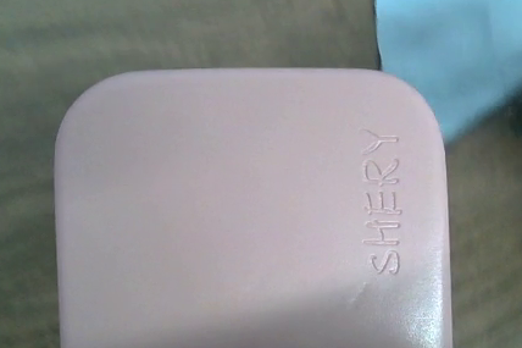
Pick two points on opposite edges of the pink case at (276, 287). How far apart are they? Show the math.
True size ≈ 6.5 cm
Opposite edges: (60, 292), (449, 284)
Size in pixels = √((449 − 60)² + (292 − 284)²) = 389 px
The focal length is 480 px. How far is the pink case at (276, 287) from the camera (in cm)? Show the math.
Distance = focal length × true size ÷ size in pixels = 480 × 6.5 ÷ 389 = 8.0 cm
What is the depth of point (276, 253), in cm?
7.8
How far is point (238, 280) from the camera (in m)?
0.08
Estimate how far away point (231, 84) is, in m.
0.08
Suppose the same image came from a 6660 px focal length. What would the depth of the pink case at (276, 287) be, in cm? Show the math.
Distance = focal length × true size ÷ size in pixels = 6660 × 6.5 ÷ 389 = 111.3 cm
